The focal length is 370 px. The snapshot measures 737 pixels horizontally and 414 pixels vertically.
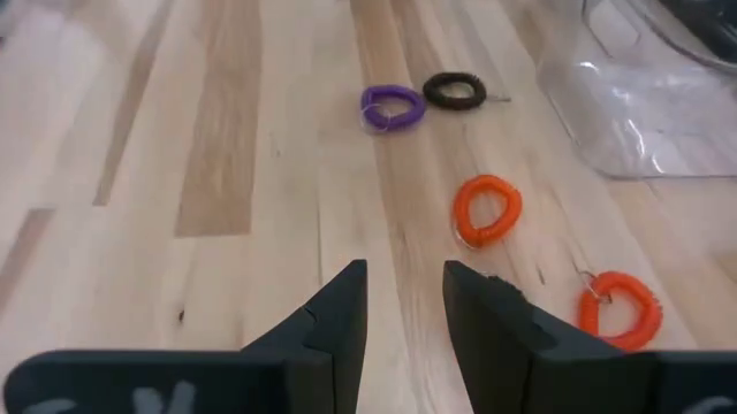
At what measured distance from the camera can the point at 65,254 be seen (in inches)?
8.31

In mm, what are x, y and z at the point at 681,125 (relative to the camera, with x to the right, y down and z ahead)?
(281, -76, 335)

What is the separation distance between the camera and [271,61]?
1.076ft

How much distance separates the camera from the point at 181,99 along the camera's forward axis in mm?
291

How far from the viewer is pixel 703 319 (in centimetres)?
22.9

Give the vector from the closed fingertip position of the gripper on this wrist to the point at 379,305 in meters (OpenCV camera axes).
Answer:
(-0.005, 0.036, 0.104)

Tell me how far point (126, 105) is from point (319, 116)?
0.146 metres

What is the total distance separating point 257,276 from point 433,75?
0.783 feet

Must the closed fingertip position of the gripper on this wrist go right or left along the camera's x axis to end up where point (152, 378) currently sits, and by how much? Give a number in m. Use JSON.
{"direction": "left", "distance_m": 0.032}

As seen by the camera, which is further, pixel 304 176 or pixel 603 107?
pixel 603 107

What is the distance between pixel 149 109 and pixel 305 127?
11.9 centimetres

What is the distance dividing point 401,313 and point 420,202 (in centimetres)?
8.0

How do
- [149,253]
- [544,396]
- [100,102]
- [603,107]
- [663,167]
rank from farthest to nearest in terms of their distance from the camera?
1. [603,107]
2. [663,167]
3. [100,102]
4. [149,253]
5. [544,396]

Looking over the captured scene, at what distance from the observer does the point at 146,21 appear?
0.344 meters

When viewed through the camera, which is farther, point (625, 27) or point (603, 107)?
point (603, 107)

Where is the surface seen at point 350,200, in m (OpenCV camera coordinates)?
(-0.013, -0.006, 0.253)

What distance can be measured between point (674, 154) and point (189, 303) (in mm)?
384

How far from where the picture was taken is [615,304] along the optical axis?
22.6 cm

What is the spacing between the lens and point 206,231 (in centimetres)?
22.9

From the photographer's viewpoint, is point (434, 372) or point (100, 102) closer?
point (434, 372)

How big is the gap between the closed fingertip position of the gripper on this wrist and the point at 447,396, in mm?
115

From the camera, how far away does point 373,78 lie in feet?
1.080

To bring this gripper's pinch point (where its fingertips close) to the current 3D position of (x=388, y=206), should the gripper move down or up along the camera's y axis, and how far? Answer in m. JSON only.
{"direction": "up", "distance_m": 0.021}

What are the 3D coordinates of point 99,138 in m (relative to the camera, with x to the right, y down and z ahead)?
(-0.191, -0.050, 0.261)

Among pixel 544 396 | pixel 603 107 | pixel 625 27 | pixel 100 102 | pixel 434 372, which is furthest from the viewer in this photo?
pixel 603 107

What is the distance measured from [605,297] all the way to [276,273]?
198 mm

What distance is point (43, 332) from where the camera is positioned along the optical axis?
0.615ft
